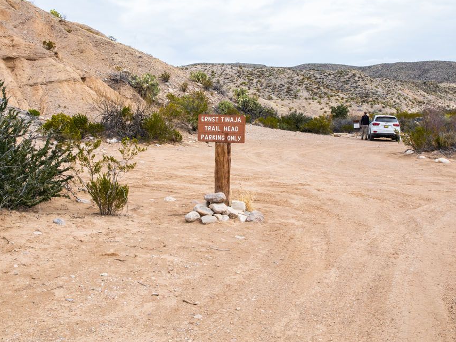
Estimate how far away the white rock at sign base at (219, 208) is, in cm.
643.0
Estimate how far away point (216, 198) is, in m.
6.582
